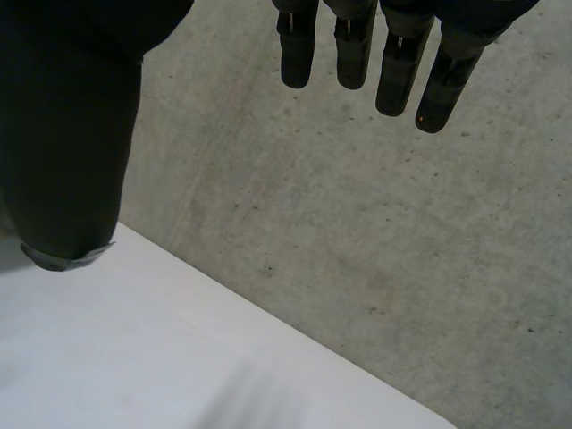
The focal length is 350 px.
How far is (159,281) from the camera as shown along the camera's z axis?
1.926 feet

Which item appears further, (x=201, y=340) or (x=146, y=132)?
(x=146, y=132)

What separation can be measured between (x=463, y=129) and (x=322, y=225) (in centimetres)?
28.4

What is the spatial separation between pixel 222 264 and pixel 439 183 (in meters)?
0.422

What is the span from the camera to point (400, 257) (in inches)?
24.11

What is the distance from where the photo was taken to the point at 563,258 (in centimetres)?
55.2

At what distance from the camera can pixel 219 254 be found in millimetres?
694

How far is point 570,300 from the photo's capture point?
0.553 meters

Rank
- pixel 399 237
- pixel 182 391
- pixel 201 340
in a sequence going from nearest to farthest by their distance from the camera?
pixel 182 391 < pixel 201 340 < pixel 399 237

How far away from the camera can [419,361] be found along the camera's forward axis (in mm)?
617

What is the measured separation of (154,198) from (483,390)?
70.1 cm

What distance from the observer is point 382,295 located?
62.4cm

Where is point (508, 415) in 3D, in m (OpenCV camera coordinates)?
(0.380, 0.344, 0.588)

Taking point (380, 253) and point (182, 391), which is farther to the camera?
point (380, 253)

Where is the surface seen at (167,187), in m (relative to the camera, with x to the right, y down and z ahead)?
(-0.233, -0.049, 0.711)

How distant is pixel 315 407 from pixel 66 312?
33.8 centimetres

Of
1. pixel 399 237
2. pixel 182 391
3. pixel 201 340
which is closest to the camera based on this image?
pixel 182 391

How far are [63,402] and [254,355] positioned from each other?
0.261m

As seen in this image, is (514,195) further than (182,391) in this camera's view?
Yes

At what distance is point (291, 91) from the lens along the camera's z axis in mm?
636

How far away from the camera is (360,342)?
0.641 meters

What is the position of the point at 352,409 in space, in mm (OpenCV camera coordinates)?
(101, 288, 507)

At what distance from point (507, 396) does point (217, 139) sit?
26.79 inches
